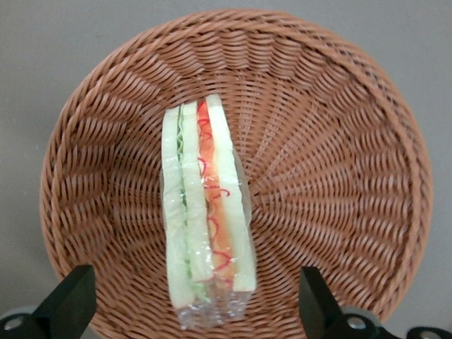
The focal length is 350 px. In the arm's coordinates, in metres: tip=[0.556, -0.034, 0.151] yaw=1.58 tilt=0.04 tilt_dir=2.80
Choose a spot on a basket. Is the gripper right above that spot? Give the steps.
Basket: at (331, 148)
Going straight down, the gripper lands at: (203, 245)
Error right in the image ≈ 0.105 m
Error up in the image ≈ 0.045 m
Image right, in the arm's axes = (cos(yaw), sin(yaw)) = (cos(1.58), sin(1.58)) = (-0.009, 1.000)
Image up, in the arm's axes = (-sin(yaw), cos(yaw)) = (-1.000, -0.009)
Move = error right · image right + error up · image up = 0.105 · (-0.009, 1.000) + 0.045 · (-1.000, -0.009) = (-0.046, 0.105) m
New position = tip + move = (0.556, -0.034) + (-0.046, 0.105) = (0.510, 0.071) m
Distance to move = √((-0.046)² + 0.105²) = 0.115 m
Lined up (within 0.02 m)? 0.115 ≥ 0.02, so no
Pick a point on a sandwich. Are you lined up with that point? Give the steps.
Sandwich: at (205, 209)
Going straight down, the gripper lands at: (203, 245)
Error right in the image ≈ 0.002 m
Error up in the image ≈ 0.017 m
Image right, in the arm's axes = (cos(yaw), sin(yaw)) = (cos(1.58), sin(1.58)) = (-0.009, 1.000)
Image up, in the arm's axes = (-sin(yaw), cos(yaw)) = (-1.000, -0.009)
Move = error right · image right + error up · image up = 0.002 · (-0.009, 1.000) + 0.017 · (-1.000, -0.009) = (-0.017, 0.002) m
New position = tip + move = (0.556, -0.034) + (-0.017, 0.002) = (0.539, -0.032) m
Distance to move = √((-0.017)² + 0.002²) = 0.017 m
Lined up (within 0.02 m)? 0.017 < 0.02, so yes
